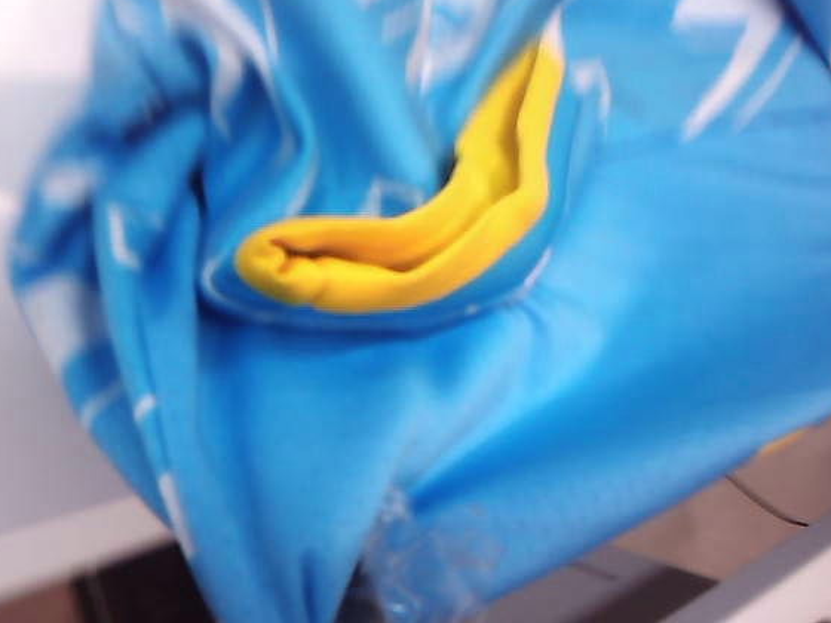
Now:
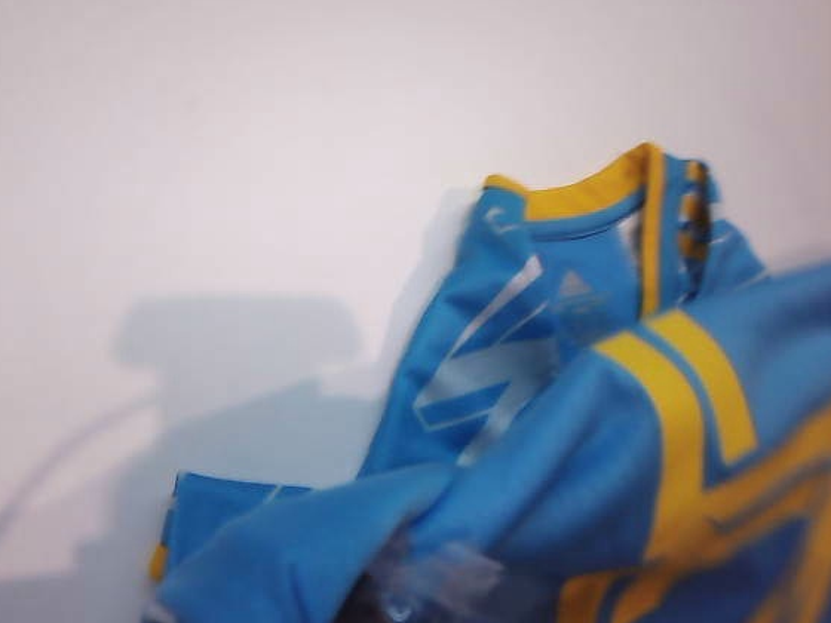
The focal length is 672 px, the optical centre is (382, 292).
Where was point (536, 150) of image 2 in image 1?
out of view
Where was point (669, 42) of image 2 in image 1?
out of view
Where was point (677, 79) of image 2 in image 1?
out of view
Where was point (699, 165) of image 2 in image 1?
out of view
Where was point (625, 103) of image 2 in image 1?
out of view
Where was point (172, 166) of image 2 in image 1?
out of view
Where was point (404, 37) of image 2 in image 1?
out of view
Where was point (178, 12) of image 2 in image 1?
out of view
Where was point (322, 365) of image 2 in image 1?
out of view
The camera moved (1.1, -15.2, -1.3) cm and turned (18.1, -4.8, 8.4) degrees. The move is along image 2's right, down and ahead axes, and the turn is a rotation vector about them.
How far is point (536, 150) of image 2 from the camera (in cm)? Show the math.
In image 1: out of view, so can't triangulate
Depth by eye: about 34.0 cm
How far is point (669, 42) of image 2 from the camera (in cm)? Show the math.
In image 1: out of view, so can't triangulate
Depth by eye: about 40.7 cm
